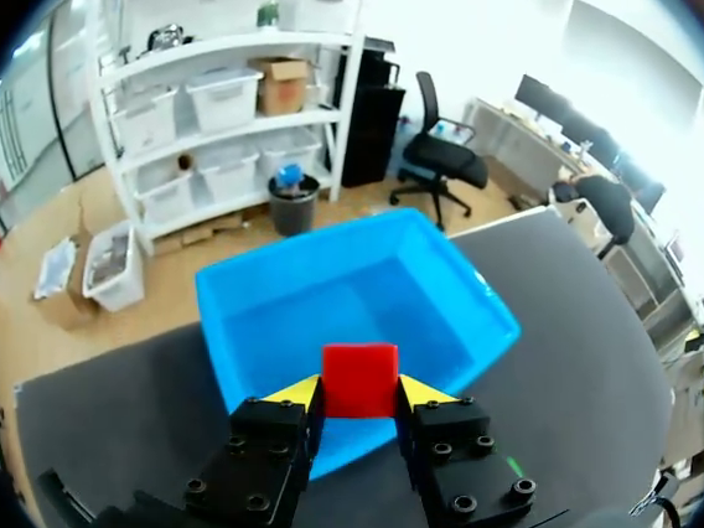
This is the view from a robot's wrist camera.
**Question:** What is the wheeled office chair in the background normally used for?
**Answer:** It is normally used for sitting on, usually while working at a desk.

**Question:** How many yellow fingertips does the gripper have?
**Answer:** The gripper has two yellow fingertips.

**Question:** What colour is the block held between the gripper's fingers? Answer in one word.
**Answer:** Red

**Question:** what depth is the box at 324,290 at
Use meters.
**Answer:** Depth: 0.270 m.

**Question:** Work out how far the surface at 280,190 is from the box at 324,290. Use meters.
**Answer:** Looks like 1.042 m.

